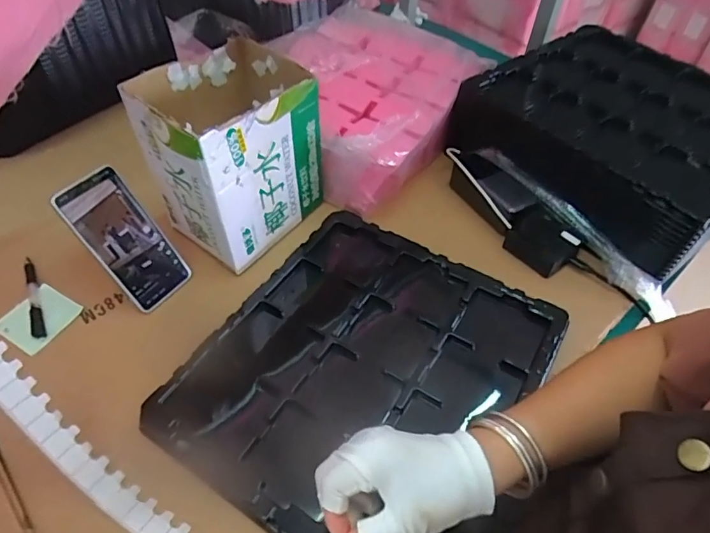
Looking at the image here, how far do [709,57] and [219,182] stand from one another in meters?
2.26

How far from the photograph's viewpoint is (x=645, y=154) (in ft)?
1.98

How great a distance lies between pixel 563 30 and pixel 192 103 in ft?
7.14

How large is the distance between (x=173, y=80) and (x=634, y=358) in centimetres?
56.5

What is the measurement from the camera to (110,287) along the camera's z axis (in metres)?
0.61

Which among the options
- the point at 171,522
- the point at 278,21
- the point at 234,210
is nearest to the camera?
the point at 171,522

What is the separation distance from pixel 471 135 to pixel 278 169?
1.027 feet

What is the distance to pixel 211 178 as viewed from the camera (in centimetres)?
50.9

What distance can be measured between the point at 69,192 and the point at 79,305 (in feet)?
0.50

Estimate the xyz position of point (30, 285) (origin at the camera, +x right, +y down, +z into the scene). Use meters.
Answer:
(-0.408, 0.024, 0.601)

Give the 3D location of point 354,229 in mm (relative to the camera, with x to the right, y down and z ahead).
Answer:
(-1, -52, 673)

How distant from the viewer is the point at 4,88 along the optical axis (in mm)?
553

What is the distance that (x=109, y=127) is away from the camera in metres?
0.84

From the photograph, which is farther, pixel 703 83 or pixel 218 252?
pixel 703 83

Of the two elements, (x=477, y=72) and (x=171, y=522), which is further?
(x=477, y=72)

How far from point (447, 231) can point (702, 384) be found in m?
0.42

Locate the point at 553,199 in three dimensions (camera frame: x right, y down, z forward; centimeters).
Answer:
(27.2, -9.2, 65.7)

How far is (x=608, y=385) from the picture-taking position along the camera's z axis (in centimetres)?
39.4

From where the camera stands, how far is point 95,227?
21.21 inches

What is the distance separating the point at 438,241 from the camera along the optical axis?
2.306 feet

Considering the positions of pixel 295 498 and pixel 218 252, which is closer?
pixel 295 498

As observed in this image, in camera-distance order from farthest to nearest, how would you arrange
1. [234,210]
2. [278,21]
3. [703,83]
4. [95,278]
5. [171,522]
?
[278,21] > [703,83] > [95,278] > [234,210] > [171,522]

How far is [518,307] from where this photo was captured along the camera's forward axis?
0.58 metres
